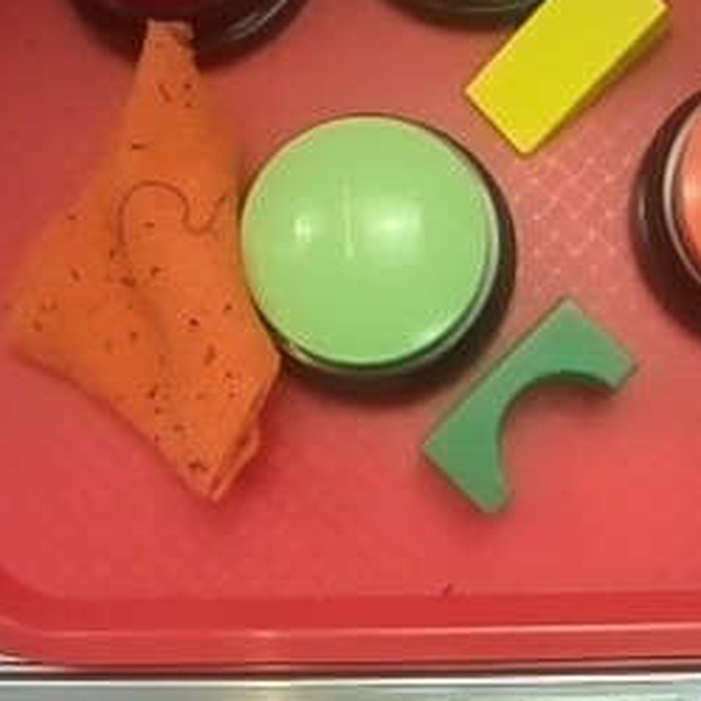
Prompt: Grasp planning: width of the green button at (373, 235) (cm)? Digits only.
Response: 7.0

